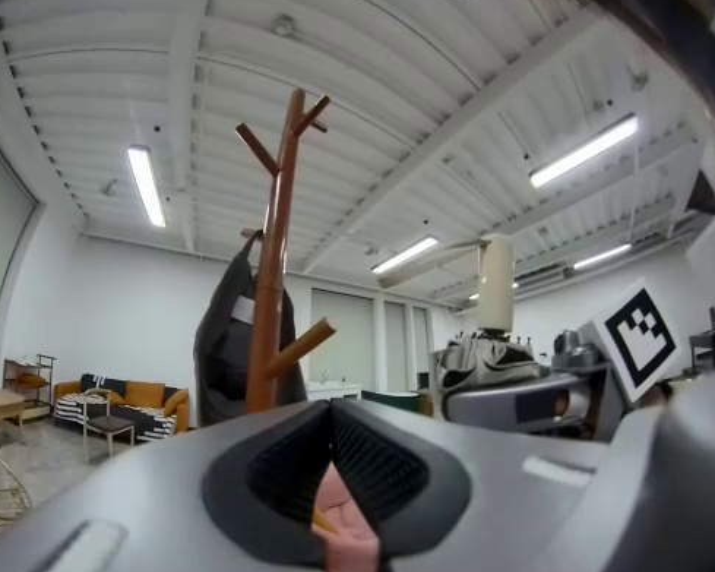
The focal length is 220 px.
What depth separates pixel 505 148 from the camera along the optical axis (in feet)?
5.59

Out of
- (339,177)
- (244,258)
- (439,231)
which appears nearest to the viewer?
(244,258)

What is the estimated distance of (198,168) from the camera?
1.64 meters

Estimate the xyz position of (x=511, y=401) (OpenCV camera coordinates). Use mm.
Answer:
(99, 71, 118)

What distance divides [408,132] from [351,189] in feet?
2.62

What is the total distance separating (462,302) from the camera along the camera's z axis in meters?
5.35

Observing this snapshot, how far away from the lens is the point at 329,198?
7.511 feet

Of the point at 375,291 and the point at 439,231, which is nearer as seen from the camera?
the point at 439,231

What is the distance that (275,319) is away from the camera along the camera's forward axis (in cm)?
22.9

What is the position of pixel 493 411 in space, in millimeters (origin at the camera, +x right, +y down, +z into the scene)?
(91, 80, 122)

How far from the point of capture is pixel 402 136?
5.390 ft

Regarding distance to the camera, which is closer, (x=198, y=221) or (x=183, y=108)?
(x=183, y=108)

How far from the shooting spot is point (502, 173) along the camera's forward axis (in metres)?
2.00

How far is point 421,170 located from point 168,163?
2363 millimetres

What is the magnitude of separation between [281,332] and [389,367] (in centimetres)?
430.2

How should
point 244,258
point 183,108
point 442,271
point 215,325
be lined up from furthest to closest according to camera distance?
point 442,271, point 183,108, point 244,258, point 215,325

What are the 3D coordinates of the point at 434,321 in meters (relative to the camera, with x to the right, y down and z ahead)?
(1.812, 0.803, 5.037)

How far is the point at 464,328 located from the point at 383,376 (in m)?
2.70

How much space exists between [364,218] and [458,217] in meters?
1.28

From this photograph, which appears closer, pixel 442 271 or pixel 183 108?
pixel 183 108

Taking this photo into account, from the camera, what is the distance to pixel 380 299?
179.95 inches

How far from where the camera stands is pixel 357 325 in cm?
412.7

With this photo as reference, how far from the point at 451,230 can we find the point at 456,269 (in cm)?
131.2
